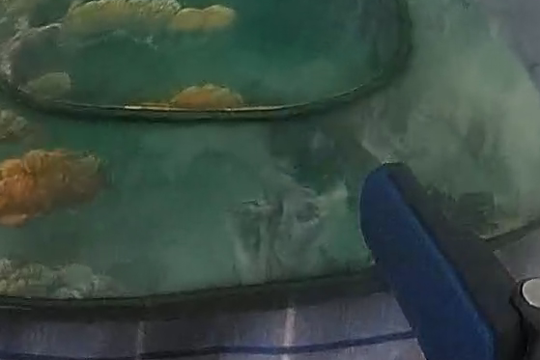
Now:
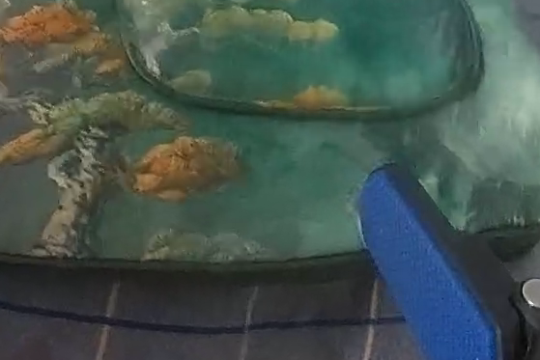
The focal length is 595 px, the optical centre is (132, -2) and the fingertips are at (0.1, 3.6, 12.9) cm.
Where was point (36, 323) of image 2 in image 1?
out of view
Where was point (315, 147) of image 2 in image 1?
[193, 156]
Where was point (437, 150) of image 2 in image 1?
[351, 155]
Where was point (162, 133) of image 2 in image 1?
[11, 146]
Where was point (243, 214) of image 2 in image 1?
[98, 241]
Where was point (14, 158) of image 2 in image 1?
out of view
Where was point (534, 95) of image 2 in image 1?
[476, 80]
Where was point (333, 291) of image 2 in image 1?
[236, 319]
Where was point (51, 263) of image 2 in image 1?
out of view
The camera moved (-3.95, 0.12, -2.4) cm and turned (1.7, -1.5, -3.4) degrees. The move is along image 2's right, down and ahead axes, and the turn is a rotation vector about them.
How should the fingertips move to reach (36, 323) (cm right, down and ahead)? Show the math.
Same point in image 1: out of view, so can't triangulate
Estimated depth ≈ 16.6 cm
Right of the camera ≈ -3.1 cm
Down from the camera ≈ 10.3 cm
From the fingertips = (right, down, depth) - fingertips = (-3.1, 10.3, 16.6) - (0.1, 3.6, 12.9) = (-3.2, 6.7, 3.7) cm
Between the fingers? no
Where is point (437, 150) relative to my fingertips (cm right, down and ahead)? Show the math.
Same point in image 1: (351, 155)
Lens distortion: too large to triangulate
Estimated depth ≈ 17.6 cm
Right of the camera ≈ 10.2 cm
Down from the camera ≈ 5.1 cm
From the fingertips = (right, down, depth) - fingertips = (10.2, 5.1, 17.6) - (0.1, 3.6, 12.9) = (10.1, 1.5, 4.7) cm
Between the fingers? no
